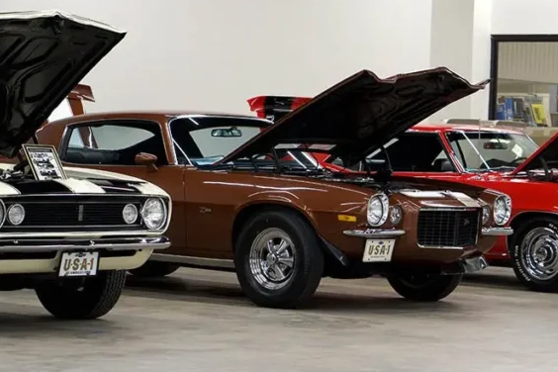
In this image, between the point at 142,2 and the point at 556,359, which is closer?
the point at 556,359

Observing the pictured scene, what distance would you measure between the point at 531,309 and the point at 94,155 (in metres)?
3.56

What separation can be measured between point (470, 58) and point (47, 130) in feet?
36.9

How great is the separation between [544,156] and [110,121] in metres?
3.78

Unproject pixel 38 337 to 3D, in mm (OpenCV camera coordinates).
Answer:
(-1377, 868, 8399)

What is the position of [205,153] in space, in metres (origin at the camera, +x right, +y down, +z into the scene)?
(-0.56, -0.24, 11.04)

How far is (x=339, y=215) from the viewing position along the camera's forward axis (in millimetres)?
9783

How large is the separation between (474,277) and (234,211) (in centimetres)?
415

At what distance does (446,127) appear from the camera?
43.5 feet

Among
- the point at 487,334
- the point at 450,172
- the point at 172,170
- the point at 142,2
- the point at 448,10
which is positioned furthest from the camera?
the point at 448,10

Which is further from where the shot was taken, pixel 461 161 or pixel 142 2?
pixel 142 2

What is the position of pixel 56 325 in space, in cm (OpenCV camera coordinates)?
(-136, 86, 899)

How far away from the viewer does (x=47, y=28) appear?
833 centimetres

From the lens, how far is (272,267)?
10209 mm

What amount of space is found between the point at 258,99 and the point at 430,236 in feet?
11.0

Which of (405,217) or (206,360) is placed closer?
(206,360)

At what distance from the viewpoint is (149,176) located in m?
10.9

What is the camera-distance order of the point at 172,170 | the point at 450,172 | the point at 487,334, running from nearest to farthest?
the point at 487,334 → the point at 172,170 → the point at 450,172

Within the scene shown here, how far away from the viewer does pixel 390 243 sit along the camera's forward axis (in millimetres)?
9866

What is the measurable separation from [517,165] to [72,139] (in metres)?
3.89

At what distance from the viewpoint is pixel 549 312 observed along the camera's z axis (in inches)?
417

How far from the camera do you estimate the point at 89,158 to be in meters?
11.4

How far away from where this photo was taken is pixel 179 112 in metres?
11.2
